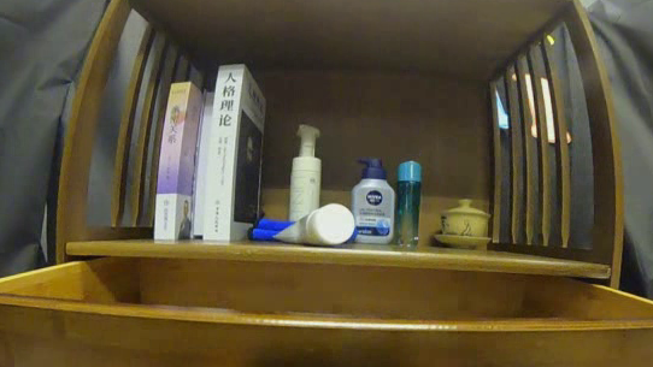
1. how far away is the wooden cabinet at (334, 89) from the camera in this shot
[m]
Roughly 0.709 m.
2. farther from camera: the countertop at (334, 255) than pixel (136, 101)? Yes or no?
No.
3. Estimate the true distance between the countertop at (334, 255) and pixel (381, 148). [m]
Roughly 0.402 m.
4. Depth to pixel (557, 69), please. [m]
Roughly 0.508 m.
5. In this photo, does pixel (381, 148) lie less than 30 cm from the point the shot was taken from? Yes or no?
No.
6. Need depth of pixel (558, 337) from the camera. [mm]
Roughly 116 mm.
